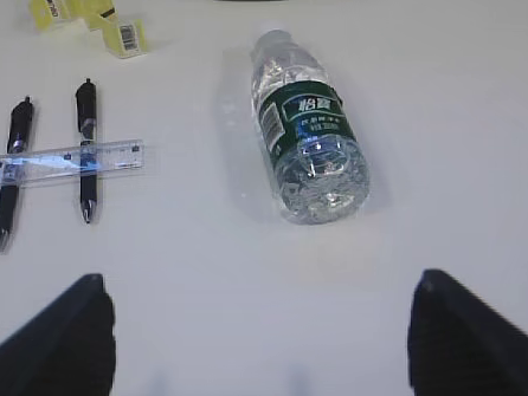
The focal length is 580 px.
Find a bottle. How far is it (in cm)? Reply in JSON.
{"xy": [320, 166], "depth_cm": 35.6}
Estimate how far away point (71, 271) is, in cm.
38.0
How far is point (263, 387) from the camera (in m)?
0.327
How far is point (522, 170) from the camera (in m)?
0.411
